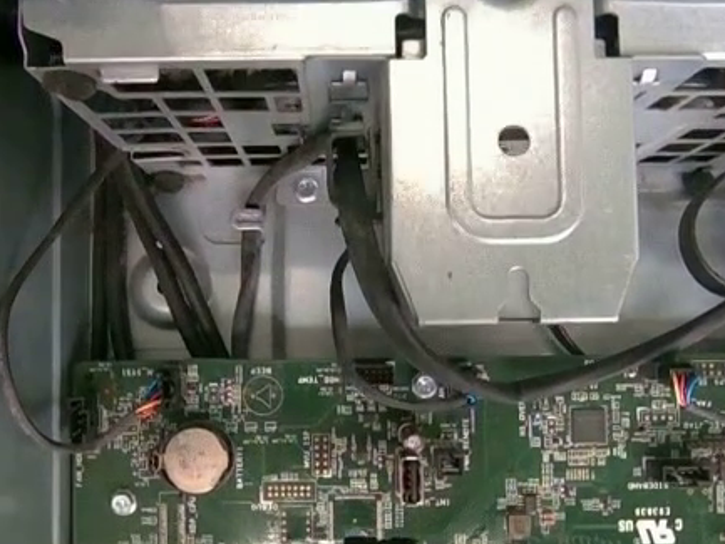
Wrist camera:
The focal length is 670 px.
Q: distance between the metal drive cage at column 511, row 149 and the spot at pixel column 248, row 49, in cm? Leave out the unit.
5.6

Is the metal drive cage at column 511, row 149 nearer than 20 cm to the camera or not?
Yes.

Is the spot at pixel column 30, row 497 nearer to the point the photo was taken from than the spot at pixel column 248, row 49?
No.

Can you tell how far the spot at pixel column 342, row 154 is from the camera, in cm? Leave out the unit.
15.1

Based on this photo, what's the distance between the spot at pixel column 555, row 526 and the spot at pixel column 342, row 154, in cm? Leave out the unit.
13.6

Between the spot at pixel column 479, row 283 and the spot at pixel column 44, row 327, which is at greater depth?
spot at pixel column 44, row 327

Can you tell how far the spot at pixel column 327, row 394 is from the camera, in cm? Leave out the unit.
20.6

